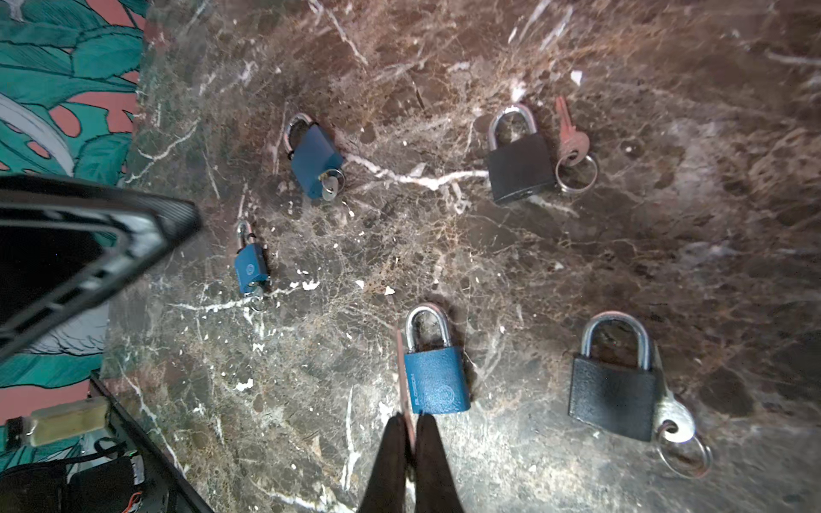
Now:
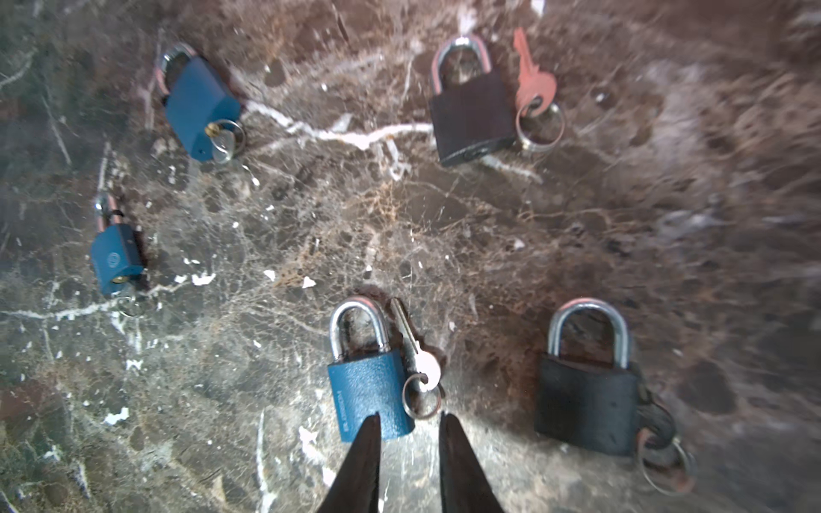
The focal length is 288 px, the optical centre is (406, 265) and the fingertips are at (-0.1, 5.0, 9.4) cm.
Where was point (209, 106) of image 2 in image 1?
[322, 159]
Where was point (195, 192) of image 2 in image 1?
[306, 220]
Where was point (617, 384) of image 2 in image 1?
[639, 383]
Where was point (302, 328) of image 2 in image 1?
[383, 326]
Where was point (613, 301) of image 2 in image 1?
[639, 315]
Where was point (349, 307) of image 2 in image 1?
[421, 310]
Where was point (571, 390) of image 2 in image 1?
[599, 386]
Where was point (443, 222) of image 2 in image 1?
[496, 247]
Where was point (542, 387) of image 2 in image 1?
[575, 382]
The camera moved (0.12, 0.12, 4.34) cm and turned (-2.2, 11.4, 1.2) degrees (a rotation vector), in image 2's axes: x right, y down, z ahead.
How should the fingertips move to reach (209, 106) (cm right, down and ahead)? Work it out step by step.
Match in image 1: (322, 159)
Lens distortion: small
With the camera's turn undone = (322, 159) rotated by (2.2, -11.4, -1.2) degrees = (250, 139)
Disparity in x = 250 - 209 = 41 px
Pixels from centre = 250 - 406 = -156 px
Depth = (focal length × move right - pixels from centre × move ahead) / disparity = (288 × 0.12 - (-156) × 4.34) / 41 = (34.56 - (-677.04)) / 41 = 711.6 / 41 = 17.4 cm
Right of the camera ≈ -12.0 cm
Down from the camera ≈ -9.1 cm
Offset = (right, down, depth) - fingertips = (-12.0, -9.1, 17.4) - (-0.1, 5.0, 9.4) = (-11.9, -14.1, 8.0) cm
Is that point where the fingertips would close? no
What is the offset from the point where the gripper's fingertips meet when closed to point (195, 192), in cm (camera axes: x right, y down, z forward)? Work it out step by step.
Match in image 1: (306, 220)
Lens distortion: small
With the camera's turn undone = (306, 220) rotated by (2.2, -11.4, -1.2) degrees = (234, 207)
Disparity in x = 234 - 195 = 39 px
Pixels from centre = 234 - 406 = -172 px
Depth = (focal length × move right - pixels from centre × move ahead) / disparity = (288 × 0.12 - (-172) × 4.34) / 39 = (34.56 - (-746.48)) / 39 = 781.04 / 39 = 20.0 cm
Right of the camera ≈ -14.7 cm
Down from the camera ≈ -4.8 cm
Offset = (right, down, depth) - fingertips = (-14.7, -4.8, 20.0) - (-0.1, 5.0, 9.4) = (-14.6, -9.8, 10.6) cm
Is that point where the fingertips would close? no
